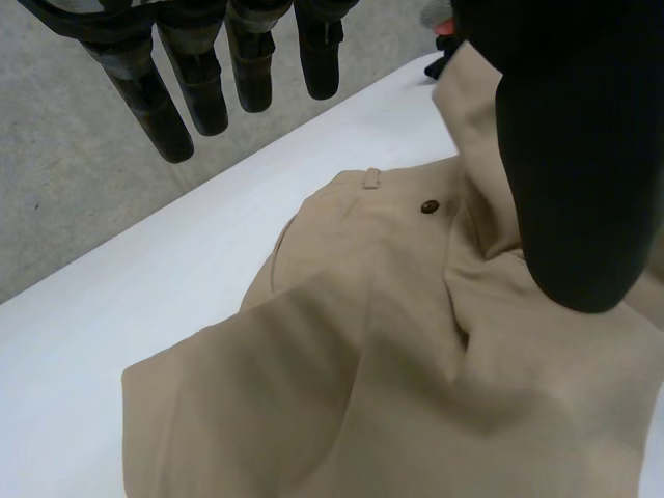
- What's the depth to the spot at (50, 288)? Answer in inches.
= 23.7
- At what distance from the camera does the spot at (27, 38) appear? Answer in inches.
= 22.3
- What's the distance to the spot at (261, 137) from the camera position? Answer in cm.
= 80.4
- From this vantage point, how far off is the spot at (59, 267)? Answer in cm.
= 66.1
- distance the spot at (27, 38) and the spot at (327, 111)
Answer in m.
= 0.505
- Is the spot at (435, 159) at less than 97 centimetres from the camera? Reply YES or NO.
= YES
